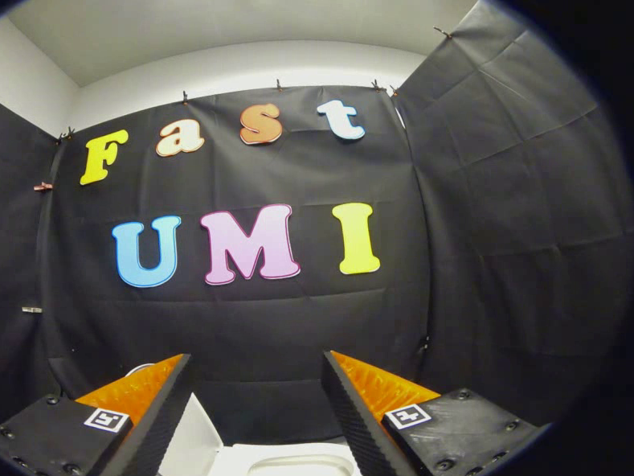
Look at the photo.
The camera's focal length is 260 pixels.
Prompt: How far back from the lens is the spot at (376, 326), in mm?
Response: 905 mm

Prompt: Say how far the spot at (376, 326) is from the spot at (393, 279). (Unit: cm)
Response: 20.6 cm

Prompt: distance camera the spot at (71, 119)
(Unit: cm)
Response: 113.9 cm

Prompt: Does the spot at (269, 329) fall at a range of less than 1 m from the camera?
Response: yes

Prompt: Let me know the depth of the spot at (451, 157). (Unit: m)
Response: 0.937 m

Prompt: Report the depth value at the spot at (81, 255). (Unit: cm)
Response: 79.8 cm

